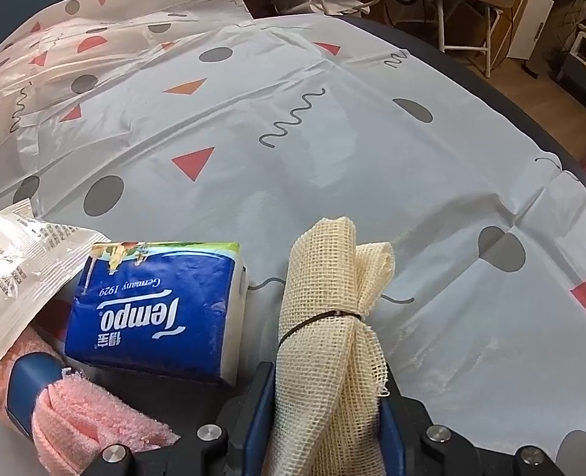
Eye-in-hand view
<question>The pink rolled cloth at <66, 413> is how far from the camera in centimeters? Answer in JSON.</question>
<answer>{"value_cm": 7.4}</answer>
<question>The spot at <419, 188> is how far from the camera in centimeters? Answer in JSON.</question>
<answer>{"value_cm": 16.7}</answer>
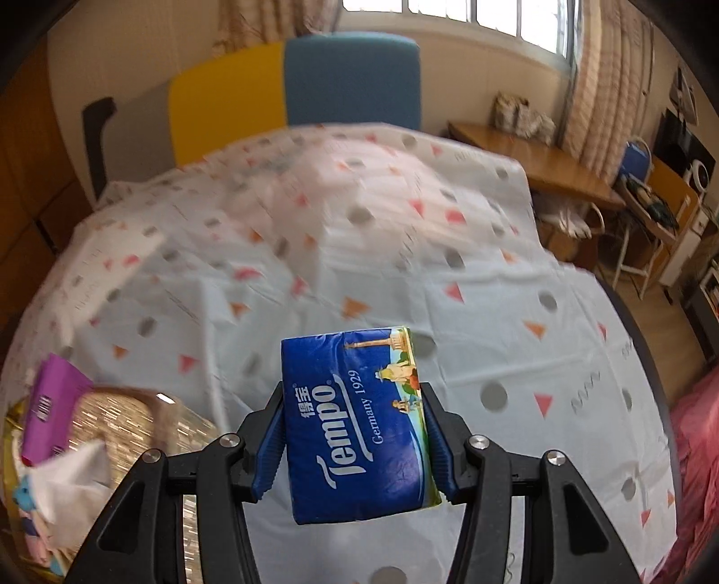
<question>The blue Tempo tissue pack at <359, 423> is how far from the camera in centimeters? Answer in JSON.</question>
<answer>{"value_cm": 8.6}</answer>
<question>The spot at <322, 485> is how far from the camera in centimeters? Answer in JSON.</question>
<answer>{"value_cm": 7.6}</answer>
